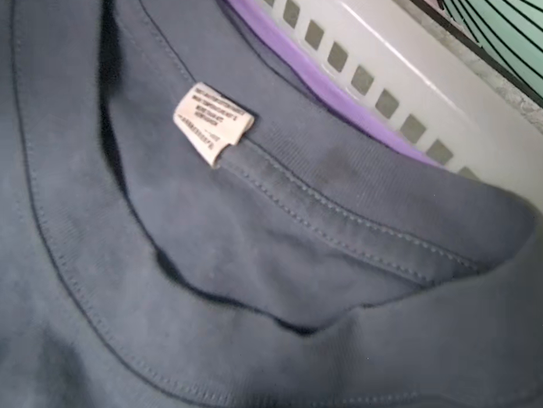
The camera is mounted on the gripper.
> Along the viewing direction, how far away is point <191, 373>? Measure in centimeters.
12.8 cm.
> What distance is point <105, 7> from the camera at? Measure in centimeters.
12.8 cm.
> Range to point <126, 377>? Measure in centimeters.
12.5 cm.
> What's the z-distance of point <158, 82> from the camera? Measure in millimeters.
127 mm.
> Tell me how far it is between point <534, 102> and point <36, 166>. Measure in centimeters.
27.8 cm.
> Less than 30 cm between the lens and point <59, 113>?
Yes.
